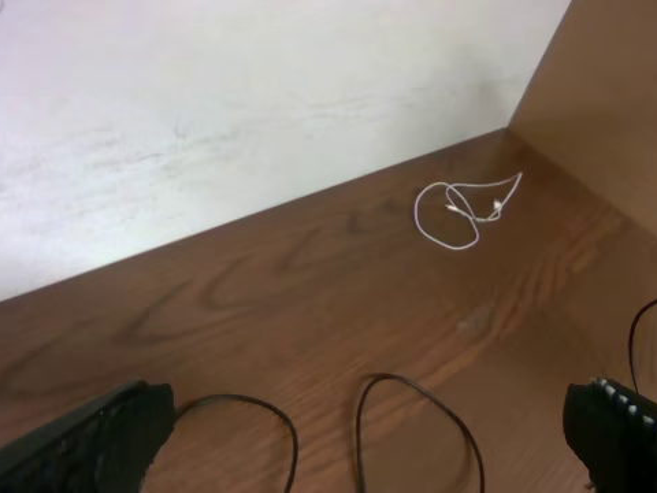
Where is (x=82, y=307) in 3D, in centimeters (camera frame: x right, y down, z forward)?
(-26.8, 6.7, 51.4)

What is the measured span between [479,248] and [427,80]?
0.929ft

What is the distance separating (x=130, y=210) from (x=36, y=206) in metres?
0.091

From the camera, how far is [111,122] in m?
0.441

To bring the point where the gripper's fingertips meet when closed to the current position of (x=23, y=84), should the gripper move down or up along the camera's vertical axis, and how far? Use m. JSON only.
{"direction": "up", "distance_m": 0.163}

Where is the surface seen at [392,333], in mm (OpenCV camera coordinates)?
(82, 110, 561)

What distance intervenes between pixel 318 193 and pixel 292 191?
5.6 centimetres

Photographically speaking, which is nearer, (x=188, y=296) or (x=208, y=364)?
(x=208, y=364)

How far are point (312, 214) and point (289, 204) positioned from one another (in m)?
0.039

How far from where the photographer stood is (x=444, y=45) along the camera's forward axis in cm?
66.7

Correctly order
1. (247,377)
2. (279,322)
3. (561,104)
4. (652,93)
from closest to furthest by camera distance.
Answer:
(247,377)
(279,322)
(652,93)
(561,104)

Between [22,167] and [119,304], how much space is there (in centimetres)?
17.5

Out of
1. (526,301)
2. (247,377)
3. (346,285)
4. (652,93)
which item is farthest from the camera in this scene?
(652,93)

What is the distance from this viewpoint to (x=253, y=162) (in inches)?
23.23

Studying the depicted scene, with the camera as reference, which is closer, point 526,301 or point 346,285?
point 346,285

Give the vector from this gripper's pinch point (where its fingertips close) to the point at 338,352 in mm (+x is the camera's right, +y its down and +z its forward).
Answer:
(5, 92, 435)

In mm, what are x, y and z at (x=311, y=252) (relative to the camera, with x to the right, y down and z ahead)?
(-22, 9, 631)

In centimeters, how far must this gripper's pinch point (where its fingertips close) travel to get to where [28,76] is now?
40.9

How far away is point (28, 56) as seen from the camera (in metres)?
0.366

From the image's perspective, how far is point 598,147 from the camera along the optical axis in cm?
85.9

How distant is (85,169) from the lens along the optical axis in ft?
1.503

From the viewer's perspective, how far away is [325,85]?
575 millimetres

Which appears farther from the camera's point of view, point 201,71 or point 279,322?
point 279,322

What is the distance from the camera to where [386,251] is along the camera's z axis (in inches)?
25.99

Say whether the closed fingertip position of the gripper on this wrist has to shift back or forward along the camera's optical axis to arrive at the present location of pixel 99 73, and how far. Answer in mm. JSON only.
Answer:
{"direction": "forward", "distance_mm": 309}

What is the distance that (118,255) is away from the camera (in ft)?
1.835

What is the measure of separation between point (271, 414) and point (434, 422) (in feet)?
0.591
